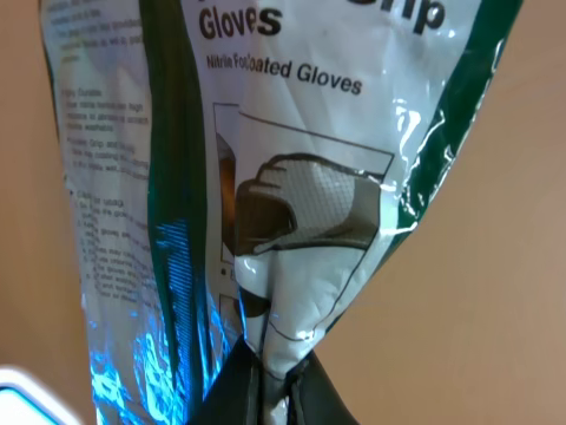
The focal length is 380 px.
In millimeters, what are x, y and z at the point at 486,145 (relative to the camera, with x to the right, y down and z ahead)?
(126, -41, 240)

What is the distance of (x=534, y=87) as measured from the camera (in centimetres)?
23.0

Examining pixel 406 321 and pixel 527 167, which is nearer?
pixel 527 167

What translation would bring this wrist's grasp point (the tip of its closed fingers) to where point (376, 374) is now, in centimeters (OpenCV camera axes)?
(7.5, 9.2, 20.4)

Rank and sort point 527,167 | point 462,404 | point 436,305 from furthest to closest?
point 462,404, point 436,305, point 527,167

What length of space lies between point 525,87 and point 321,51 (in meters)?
0.22

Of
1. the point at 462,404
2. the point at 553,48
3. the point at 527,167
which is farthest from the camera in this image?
the point at 462,404

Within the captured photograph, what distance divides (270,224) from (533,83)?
9.12 inches

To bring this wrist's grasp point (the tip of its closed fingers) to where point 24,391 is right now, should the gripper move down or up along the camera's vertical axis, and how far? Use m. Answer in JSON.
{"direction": "down", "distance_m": 0.075}

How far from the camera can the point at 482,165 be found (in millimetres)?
244

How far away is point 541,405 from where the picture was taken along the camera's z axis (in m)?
0.32

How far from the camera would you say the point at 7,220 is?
0.765 feet

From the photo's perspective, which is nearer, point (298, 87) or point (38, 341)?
point (298, 87)

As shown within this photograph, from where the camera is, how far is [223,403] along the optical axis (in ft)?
0.20

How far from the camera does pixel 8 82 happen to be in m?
0.21

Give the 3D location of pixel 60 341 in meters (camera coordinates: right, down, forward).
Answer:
(-0.158, 0.092, 0.267)

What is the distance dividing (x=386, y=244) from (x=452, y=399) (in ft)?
0.99

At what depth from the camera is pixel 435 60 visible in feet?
0.21

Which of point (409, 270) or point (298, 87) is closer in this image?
point (298, 87)

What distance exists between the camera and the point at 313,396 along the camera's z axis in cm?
6.4

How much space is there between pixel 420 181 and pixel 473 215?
0.686 feet

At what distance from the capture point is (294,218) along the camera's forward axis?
0.07m

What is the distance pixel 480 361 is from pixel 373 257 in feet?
0.94

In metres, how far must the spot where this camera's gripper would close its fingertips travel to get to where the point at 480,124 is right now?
0.20

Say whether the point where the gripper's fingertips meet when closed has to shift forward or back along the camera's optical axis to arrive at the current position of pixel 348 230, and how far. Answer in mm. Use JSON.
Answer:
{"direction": "back", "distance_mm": 23}

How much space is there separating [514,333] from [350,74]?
1.002ft

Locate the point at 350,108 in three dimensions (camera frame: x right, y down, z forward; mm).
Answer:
(11, -17, 63)
